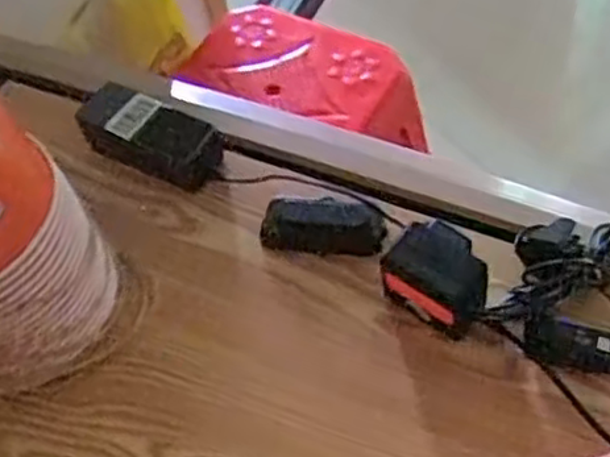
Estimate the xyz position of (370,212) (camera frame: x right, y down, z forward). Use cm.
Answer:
(5.8, -1.4, 71.1)

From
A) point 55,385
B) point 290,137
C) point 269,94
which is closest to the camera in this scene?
point 55,385

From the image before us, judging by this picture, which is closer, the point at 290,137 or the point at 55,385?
the point at 55,385

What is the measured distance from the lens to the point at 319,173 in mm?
782

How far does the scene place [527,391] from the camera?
63.2 cm

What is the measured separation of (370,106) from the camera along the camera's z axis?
1.06m

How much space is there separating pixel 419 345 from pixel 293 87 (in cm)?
50.0

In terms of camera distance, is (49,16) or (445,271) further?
(49,16)

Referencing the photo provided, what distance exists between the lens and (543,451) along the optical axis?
0.61 meters

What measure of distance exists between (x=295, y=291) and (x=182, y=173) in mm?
162

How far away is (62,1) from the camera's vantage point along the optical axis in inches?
59.35

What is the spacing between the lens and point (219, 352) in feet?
2.29

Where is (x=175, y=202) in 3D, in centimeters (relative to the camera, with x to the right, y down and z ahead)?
(-11.5, -2.5, 77.3)

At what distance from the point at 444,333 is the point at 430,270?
0.212 feet

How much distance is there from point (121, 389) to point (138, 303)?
0.254 feet

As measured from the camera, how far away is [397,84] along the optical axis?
3.467 feet

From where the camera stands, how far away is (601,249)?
66.5 cm

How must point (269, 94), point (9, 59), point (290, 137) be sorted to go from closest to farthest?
point (290, 137), point (9, 59), point (269, 94)

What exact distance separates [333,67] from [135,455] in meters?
0.59

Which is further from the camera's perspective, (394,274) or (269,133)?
(269,133)

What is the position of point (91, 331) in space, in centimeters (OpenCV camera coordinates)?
(-16.6, 8.0, 69.1)

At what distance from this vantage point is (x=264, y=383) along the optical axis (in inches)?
26.58

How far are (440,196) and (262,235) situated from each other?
16.5 cm
